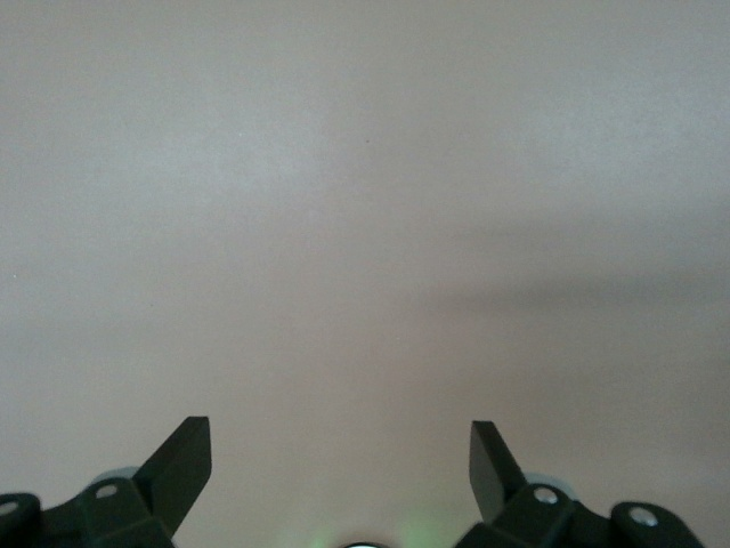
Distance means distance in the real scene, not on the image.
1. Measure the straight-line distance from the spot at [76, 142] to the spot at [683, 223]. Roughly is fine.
Estimated: 82 centimetres.
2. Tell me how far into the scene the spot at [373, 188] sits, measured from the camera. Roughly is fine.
That's 59 centimetres.
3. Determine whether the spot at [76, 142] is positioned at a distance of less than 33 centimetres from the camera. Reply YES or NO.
NO
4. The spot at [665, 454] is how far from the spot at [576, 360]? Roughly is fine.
About 21 centimetres, straight-line.
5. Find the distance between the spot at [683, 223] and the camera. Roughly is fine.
Roughly 58 centimetres.
